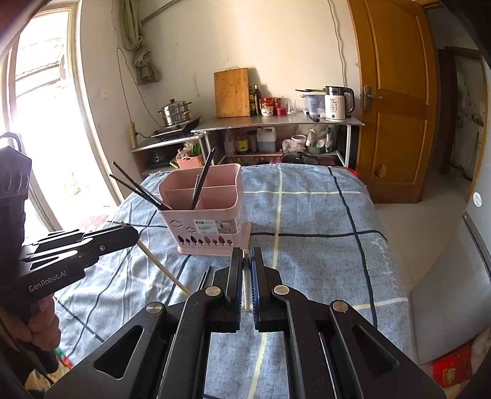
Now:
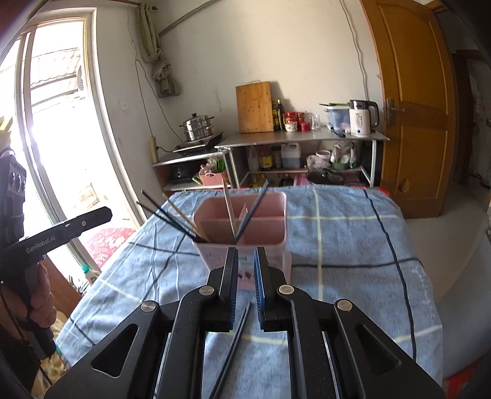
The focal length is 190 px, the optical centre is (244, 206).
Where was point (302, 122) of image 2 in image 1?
[278, 107]
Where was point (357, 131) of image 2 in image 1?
[332, 116]
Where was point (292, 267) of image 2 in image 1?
[251, 235]
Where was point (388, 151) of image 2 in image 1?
[364, 137]
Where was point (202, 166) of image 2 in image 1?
[180, 150]
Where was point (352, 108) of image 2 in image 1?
[327, 94]
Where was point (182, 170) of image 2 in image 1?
[160, 155]
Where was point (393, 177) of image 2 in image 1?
[369, 162]
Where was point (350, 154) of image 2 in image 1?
[325, 139]
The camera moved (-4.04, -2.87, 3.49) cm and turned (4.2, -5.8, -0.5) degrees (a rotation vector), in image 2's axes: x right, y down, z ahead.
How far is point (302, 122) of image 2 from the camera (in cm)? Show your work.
Match in image 1: (278, 107)
Lens distortion: too large to triangulate
Depth ≈ 136.4 cm
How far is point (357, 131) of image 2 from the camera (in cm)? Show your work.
Match in image 1: (332, 116)
Lens distortion: too large to triangulate
Depth ≈ 95.8 cm
